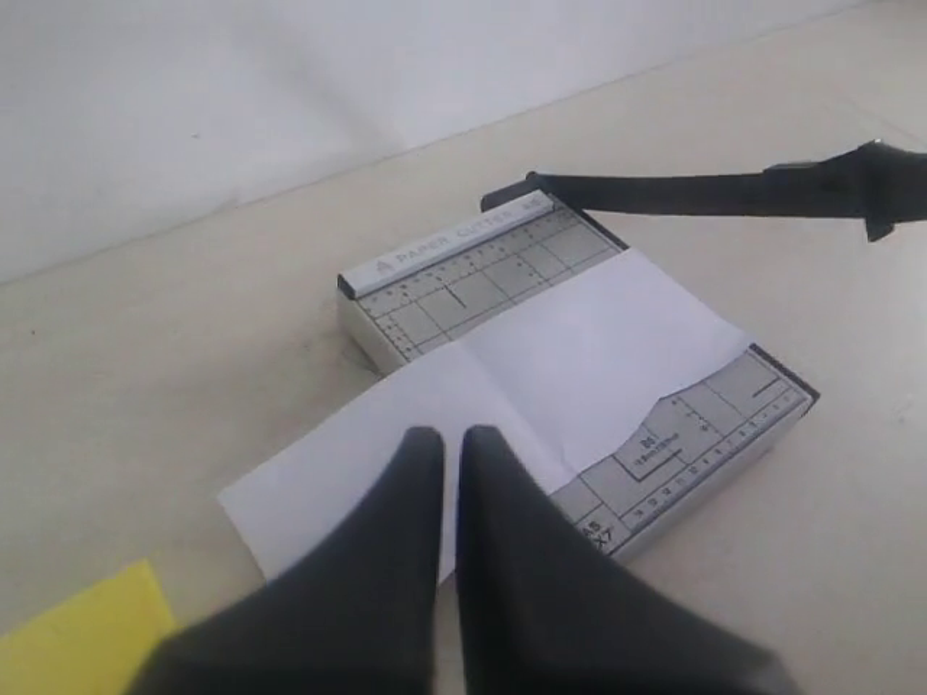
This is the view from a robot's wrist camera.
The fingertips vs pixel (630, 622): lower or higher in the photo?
higher
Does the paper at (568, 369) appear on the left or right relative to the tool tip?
right
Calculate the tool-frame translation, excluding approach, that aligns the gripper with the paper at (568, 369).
right 69 mm, then down 96 mm
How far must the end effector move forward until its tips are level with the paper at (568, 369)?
approximately 252 mm
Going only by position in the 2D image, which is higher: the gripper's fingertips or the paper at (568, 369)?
the paper at (568, 369)
